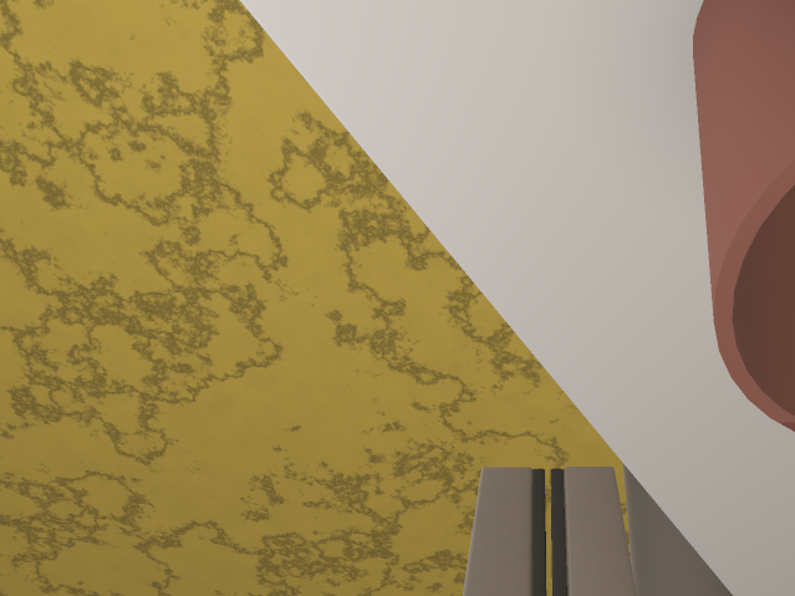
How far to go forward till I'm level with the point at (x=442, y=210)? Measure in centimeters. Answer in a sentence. Along the gripper's pointing direction, the point at (x=442, y=210) lies ahead of the fingertips by 12.8 centimeters.
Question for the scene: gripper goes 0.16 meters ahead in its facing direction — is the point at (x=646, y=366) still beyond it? no
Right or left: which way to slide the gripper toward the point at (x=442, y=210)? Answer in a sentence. From the hand's current position, the point at (x=442, y=210) is to the left.
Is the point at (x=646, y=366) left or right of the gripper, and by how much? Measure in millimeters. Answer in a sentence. The left/right gap between the gripper fingers and the point at (x=646, y=366) measures 39 millimeters to the right.
